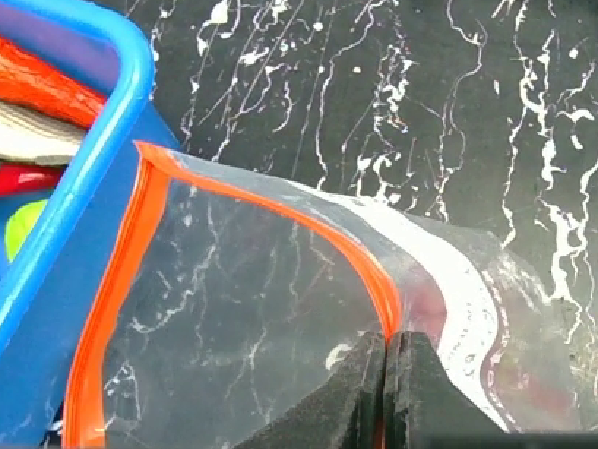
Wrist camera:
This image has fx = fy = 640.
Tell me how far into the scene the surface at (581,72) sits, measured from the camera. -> 42.1 centimetres.
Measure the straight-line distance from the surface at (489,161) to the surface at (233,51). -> 21.2 centimetres.
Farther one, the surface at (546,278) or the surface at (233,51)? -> The surface at (233,51).
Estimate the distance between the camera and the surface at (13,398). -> 39.6 centimetres.
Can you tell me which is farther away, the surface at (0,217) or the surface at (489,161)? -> The surface at (0,217).
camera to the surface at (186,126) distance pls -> 49.6 centimetres.
